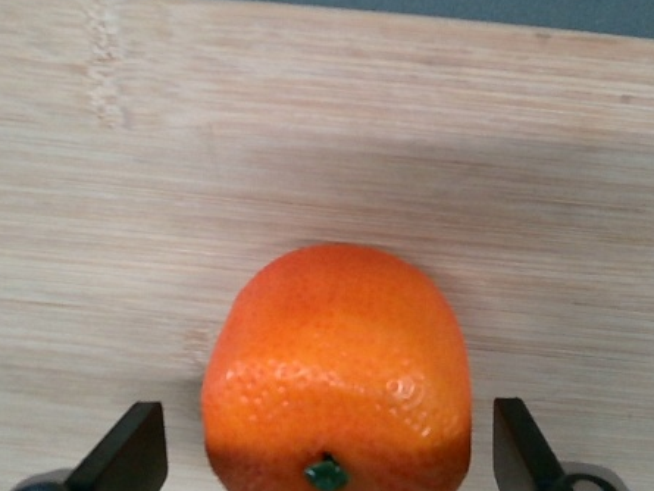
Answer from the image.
Input: In the wrist camera image, what side-to-side and up-down translation aligns the tool tip with the orange located at (335, 400)? Reply in plain English.
Output: Slide 0.4 centimetres right and 3.0 centimetres up.
Input: What is the two-direction offset between the gripper axis and the wooden cutting board located at (613, 200)? Reply in plain English.
Output: Shift 7.7 centimetres right and 6.9 centimetres up.
Input: Guess how far the orange located at (335, 400) is from the lens. Reply in plain English.
Output: It's roughly 11.7 centimetres from the lens.
